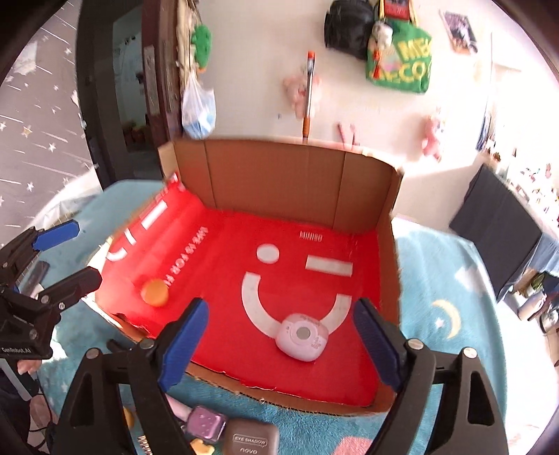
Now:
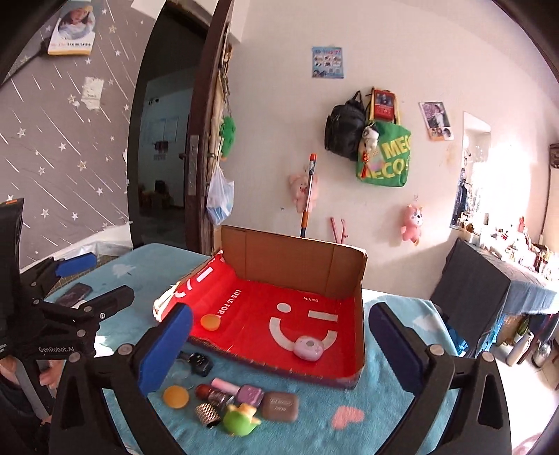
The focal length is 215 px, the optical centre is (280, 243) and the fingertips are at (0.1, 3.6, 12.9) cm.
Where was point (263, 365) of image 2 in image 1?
[225, 378]
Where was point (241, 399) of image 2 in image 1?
[192, 431]
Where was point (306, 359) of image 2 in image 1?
[297, 358]
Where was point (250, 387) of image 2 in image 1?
[204, 413]
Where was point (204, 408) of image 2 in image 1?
[143, 443]
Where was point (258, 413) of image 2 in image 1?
[217, 452]
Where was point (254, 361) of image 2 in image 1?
[211, 370]
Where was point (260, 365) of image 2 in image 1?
[221, 377]
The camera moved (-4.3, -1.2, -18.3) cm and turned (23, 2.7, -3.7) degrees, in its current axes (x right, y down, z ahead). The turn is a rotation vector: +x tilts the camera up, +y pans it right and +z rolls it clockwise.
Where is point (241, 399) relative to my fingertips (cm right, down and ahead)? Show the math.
Match in image 1: (192, 431)
Lens distortion: too large to triangulate
Depth ≈ 22.9 cm
Right of the camera ≈ -5.2 cm
Down from the camera ≈ 21.0 cm
Offset = (right, down, depth) − fingertips = (-5.2, 21.0, 22.9) − (0.1, 3.6, 12.9) = (-5.3, 17.4, 10.0) cm
Between the fingers? no
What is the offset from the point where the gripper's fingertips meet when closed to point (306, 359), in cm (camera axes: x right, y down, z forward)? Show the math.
Match in image 1: (297, 358)
Lens distortion: large, but it mostly cancels out here
With the camera's turn undone = (297, 358) rotated by (-23, -2.7, 3.7) degrees = (277, 510)
Parallax in y = 510 − 359 = 151 px
Pixels from centre = 510 − 243 = 267 px
Depth = (focal length × move down − pixels from centre × move ahead) / parallax = (215 × (-1.2) − 267 × (-18.3)) / 151 = (-258 − (-4886.1)) / 151 = 4628.1 / 151 = 30.6 cm
Right of the camera ≈ 4.2 cm
Down from the camera ≈ 18.5 cm
Offset = (right, down, depth) − fingertips = (4.2, 18.5, 30.6) − (0.1, 3.6, 12.9) = (4.1, 14.9, 17.7) cm
Between the fingers? no
